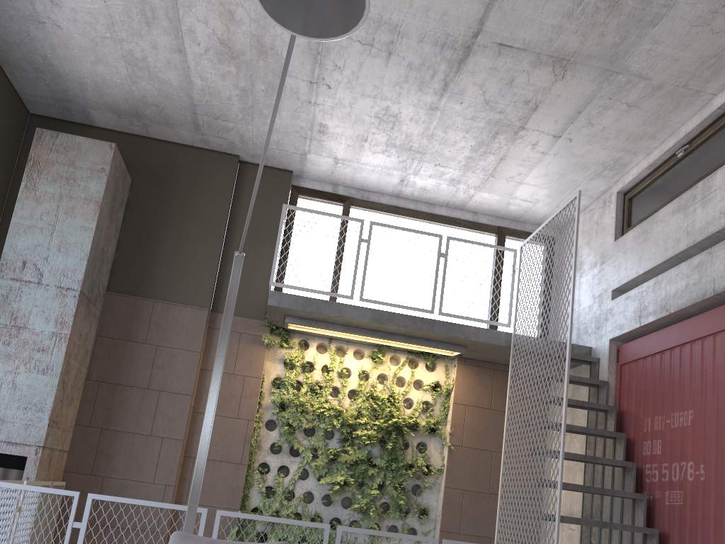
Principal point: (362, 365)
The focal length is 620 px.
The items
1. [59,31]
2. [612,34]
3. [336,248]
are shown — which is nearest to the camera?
[612,34]

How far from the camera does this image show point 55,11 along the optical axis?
5.59 metres

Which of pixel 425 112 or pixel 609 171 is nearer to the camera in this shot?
pixel 425 112

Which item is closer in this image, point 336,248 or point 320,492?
point 320,492

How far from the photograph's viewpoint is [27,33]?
5.93m

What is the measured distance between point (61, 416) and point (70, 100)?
11.7ft

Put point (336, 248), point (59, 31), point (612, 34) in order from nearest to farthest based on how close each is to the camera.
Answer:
1. point (612, 34)
2. point (59, 31)
3. point (336, 248)

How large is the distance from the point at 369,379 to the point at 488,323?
1.62 m

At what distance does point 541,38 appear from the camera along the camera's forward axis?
5.14 m

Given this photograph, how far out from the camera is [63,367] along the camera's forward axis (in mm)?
6070

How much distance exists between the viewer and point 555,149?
662cm

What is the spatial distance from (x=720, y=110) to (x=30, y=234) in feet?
21.7

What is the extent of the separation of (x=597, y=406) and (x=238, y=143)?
5.01m

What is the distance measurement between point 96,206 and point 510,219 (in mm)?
5086

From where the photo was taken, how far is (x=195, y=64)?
6.04 metres

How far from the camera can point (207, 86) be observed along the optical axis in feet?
20.8

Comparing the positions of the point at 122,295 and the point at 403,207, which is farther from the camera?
the point at 403,207

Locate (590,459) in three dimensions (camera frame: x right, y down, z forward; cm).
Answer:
(212, 87, 577)

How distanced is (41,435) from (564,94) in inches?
231

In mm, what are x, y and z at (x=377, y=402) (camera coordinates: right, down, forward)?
(175, 448, 7501)

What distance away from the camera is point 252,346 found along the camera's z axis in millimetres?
7285

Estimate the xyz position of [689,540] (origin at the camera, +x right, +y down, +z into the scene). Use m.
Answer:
(2.70, 1.45, 5.12)

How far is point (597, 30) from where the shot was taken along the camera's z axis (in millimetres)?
4979
